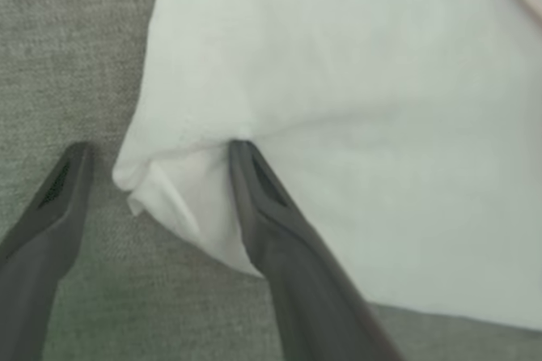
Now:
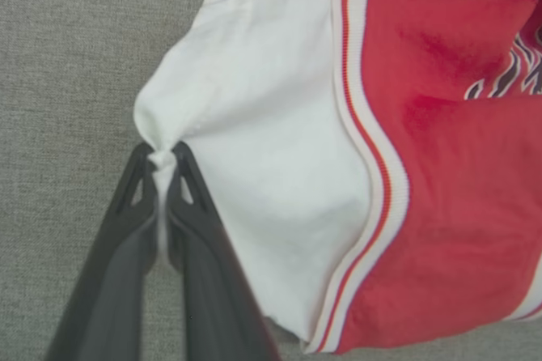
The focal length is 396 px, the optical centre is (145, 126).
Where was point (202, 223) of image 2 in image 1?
on the gripper
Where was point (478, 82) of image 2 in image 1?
out of view
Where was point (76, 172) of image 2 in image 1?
out of view
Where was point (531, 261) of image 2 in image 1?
out of view
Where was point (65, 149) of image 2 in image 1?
out of view
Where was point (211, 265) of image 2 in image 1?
on the gripper
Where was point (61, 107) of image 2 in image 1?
out of view
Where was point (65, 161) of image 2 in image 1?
out of view
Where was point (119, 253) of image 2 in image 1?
on the gripper
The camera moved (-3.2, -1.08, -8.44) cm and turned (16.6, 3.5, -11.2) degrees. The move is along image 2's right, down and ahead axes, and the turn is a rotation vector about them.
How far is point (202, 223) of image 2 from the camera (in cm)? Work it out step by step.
In image 1: it moves with the camera, so can't triangulate
Depth ≈ 7.8 cm
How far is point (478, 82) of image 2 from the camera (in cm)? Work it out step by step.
In image 1: out of view, so can't triangulate
Depth ≈ 19.1 cm
